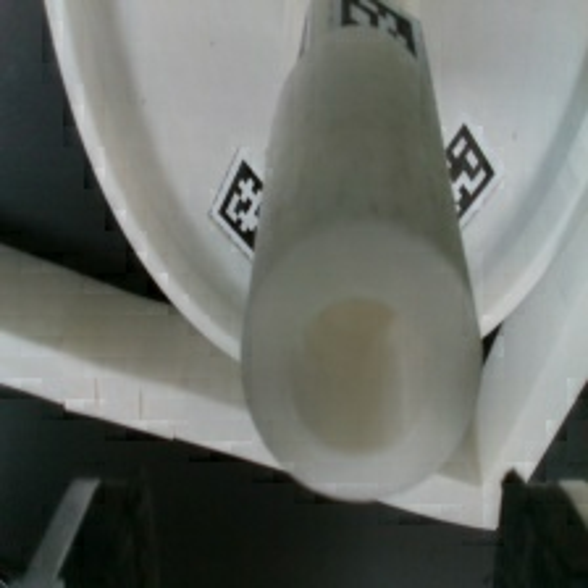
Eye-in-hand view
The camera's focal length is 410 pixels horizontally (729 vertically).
<question>nearer the camera? the point at (211, 224) or the point at (295, 148)</question>
<answer>the point at (295, 148)</answer>
<question>Which one is more in the foreground, the point at (258, 72) or the point at (513, 342)?</question>
<answer>the point at (258, 72)</answer>
<question>quick q: the point at (30, 237) farther from cam than the point at (313, 61)? (yes/no)</question>
<answer>yes</answer>
